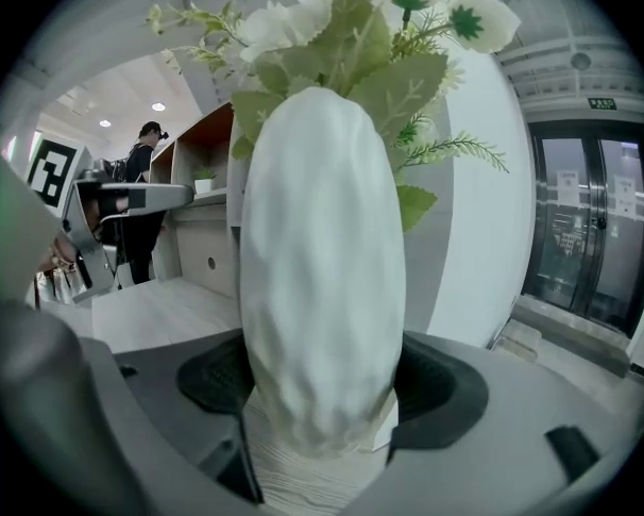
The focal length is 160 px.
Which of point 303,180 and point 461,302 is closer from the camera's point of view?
point 303,180

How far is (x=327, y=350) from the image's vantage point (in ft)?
0.161

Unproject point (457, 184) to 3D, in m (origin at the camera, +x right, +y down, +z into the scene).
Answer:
(0.243, -0.132, 0.220)

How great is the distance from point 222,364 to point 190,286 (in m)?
0.748

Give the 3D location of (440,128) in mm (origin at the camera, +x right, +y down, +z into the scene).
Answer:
(189, -209, 177)

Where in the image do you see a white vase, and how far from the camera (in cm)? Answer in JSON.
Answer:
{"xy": [319, 252], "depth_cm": 4.7}

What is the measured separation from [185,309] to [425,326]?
0.662 meters

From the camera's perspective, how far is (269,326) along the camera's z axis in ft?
0.166

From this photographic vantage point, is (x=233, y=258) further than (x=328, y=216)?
Yes

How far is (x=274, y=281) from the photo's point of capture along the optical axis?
4.9cm

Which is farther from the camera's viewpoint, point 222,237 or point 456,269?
point 222,237

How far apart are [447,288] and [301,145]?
0.420m

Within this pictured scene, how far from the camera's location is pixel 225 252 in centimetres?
49.8

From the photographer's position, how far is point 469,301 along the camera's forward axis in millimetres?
331

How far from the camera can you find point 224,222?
1.535 feet

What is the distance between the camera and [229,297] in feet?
1.741

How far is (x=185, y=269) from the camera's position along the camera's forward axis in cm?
64.1

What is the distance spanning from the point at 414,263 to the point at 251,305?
25.7 centimetres
